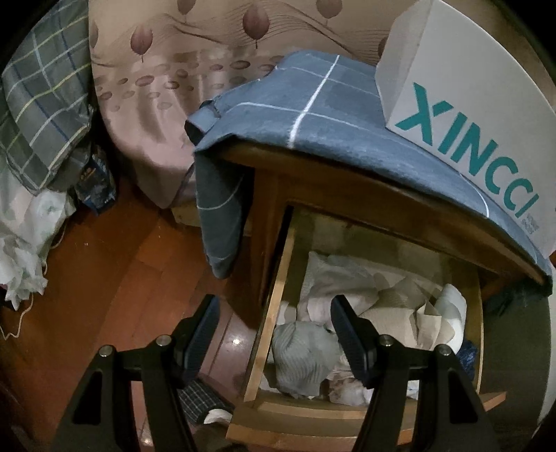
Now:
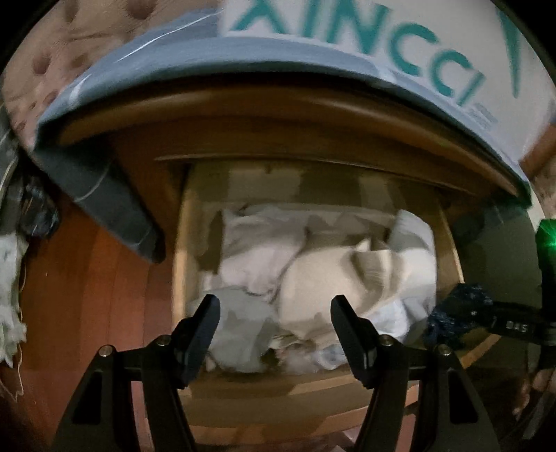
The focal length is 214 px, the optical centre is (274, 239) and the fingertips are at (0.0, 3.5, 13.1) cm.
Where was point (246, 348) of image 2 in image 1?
[310, 375]
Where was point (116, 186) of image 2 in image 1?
[236, 207]
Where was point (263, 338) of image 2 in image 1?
[326, 369]
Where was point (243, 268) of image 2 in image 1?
[326, 309]
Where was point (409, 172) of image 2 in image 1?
[461, 255]
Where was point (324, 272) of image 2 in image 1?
[388, 324]
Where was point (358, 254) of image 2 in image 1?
[418, 315]
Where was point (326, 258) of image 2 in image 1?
[391, 313]
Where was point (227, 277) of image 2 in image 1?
[311, 314]
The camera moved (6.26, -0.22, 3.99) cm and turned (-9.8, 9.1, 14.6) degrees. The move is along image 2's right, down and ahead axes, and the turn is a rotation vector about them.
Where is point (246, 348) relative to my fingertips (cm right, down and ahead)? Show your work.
Match in image 1: (310, 375)
Lens distortion: too large to triangulate
Depth ≈ 17.4 cm
Right of the camera ≈ -2.6 cm
Down from the camera ≈ 9.8 cm
Offset = (right, down, depth) - fingertips = (-2.6, 9.8, 17.4) - (0.0, 3.5, 13.1) = (-2.6, 6.3, 4.3) cm
Would closing now pinch that exact spot? no
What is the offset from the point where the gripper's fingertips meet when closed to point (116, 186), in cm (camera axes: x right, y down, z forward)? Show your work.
Match in image 1: (236, 207)
Lens distortion: too large to triangulate
Depth ≈ 15.1 cm
Right of the camera ≈ -14.4 cm
Down from the camera ≈ -4.8 cm
Offset = (right, down, depth) - fingertips = (-14.4, -4.8, 15.1) - (0.0, 3.5, 13.1) = (-14.4, -8.3, 2.0) cm
Would closing now pinch that exact spot? no
